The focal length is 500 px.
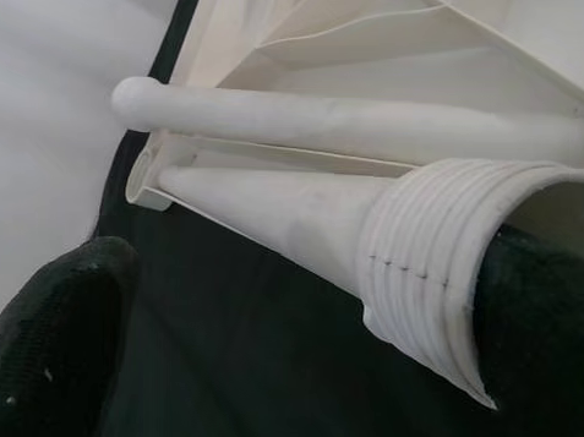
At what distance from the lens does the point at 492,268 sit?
76 mm

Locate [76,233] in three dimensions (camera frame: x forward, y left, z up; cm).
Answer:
(70.6, 31.2, -2.1)

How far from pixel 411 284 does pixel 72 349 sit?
2.10 inches

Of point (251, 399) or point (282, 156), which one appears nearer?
point (282, 156)

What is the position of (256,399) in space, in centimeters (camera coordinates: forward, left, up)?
(30.6, 2.2, -10.9)

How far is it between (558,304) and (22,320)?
0.07 meters

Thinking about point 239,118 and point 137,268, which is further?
point 239,118

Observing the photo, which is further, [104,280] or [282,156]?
[282,156]

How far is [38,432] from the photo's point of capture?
0.06 m

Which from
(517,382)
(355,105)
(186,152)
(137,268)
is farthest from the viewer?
(186,152)

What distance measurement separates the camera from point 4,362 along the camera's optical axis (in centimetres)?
6.1

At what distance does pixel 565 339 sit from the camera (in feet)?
0.22

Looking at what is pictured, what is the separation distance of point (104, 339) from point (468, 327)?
0.188 ft

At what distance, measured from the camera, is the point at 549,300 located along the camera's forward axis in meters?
0.07

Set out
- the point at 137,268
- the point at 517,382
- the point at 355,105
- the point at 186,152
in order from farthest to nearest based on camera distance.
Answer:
the point at 186,152 > the point at 355,105 > the point at 137,268 > the point at 517,382

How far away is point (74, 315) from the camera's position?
0.07 metres

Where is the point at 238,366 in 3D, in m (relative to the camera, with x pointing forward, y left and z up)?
(0.330, 0.036, -0.097)

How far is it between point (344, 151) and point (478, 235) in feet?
0.37

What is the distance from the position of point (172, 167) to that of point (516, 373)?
25.4 cm

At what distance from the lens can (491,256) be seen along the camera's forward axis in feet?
0.25

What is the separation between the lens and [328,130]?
18.8cm

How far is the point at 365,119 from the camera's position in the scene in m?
0.18
